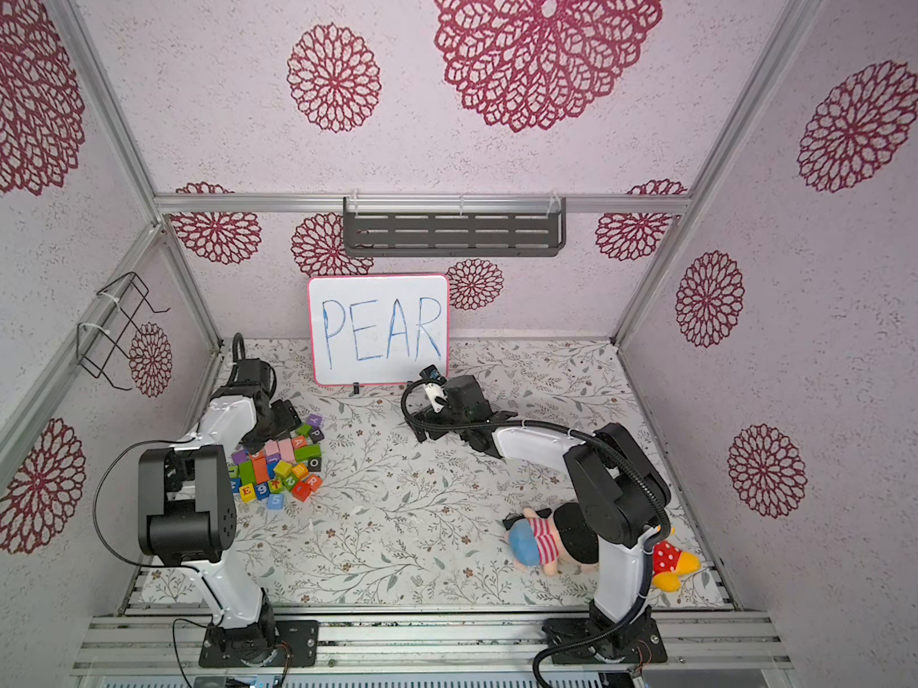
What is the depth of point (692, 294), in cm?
98.8
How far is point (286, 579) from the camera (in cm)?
82.7
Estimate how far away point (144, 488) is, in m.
0.49
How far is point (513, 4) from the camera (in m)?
0.70
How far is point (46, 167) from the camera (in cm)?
67.5
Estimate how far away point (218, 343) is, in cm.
125.9
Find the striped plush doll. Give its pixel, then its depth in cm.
(534, 540), 80.7 cm
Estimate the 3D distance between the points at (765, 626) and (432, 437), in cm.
70.0
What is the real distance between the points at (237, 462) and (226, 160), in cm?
65.0
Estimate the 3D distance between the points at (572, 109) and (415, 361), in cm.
62.3
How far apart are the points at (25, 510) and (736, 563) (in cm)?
127.5
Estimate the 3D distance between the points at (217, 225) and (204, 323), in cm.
30.7
